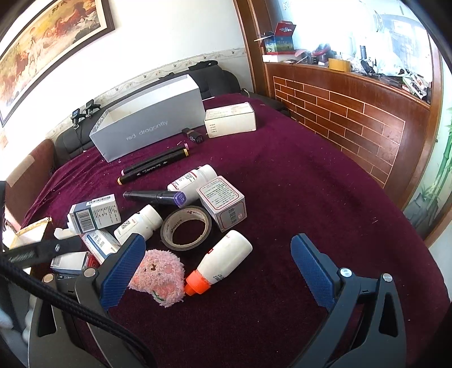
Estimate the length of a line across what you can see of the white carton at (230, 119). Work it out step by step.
True size: about 10.0 cm
Endpoints: (204, 124), (255, 115)
Size in the image = sqrt((255 - 204)^2 + (124 - 115)^2) = 52 px
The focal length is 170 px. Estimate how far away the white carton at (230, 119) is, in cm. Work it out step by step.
Depth = focal length * true size / size in the image = 170 * 10.0 / 52 = 32.7 cm
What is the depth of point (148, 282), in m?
0.12
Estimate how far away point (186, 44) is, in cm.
115.0
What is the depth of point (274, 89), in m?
1.06
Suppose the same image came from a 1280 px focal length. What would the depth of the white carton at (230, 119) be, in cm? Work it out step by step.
Depth = focal length * true size / size in the image = 1280 * 10.0 / 52 = 246.2 cm
